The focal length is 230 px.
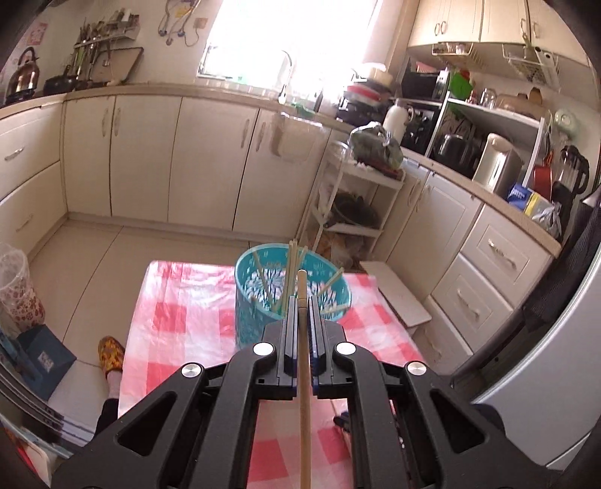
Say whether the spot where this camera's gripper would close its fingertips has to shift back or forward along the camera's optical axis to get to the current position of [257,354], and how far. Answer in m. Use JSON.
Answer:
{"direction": "back", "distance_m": 0.056}

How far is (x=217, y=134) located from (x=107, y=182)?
0.654 metres

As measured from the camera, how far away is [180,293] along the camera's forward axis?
1.171ft

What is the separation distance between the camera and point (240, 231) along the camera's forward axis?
1242mm

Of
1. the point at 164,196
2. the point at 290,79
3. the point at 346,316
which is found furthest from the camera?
the point at 290,79

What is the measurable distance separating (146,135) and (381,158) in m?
1.074

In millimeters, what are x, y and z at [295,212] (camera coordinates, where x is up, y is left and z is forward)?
(172, 19, 1252)

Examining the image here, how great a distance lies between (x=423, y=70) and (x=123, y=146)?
6.274ft

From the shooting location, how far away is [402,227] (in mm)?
1046

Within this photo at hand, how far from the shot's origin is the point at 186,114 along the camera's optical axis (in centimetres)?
82.7

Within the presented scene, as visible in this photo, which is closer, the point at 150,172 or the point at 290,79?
the point at 150,172

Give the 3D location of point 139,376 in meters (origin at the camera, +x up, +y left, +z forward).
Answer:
(-0.172, 0.207, 0.211)

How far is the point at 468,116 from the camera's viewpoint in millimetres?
930

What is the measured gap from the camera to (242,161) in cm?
102.5

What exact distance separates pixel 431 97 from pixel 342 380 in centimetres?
162.5

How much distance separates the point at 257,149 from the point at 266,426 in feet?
3.432

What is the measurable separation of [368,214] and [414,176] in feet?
1.038

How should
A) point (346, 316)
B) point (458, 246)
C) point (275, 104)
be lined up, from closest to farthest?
point (346, 316), point (458, 246), point (275, 104)

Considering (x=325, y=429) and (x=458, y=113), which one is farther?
(x=458, y=113)

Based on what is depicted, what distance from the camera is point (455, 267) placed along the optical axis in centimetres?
74.3

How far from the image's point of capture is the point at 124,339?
0.583 m

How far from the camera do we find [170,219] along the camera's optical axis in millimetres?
1093

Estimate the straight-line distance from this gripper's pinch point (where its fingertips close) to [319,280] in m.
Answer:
0.168

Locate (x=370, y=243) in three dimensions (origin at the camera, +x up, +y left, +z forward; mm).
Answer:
(7, -393, 1226)

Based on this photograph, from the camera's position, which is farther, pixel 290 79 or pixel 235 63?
pixel 290 79

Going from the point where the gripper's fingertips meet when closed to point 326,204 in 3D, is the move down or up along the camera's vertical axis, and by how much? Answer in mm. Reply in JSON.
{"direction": "up", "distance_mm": 221}

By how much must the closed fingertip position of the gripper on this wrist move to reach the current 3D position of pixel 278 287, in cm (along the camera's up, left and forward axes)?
(-2.1, 2.6, 16.5)
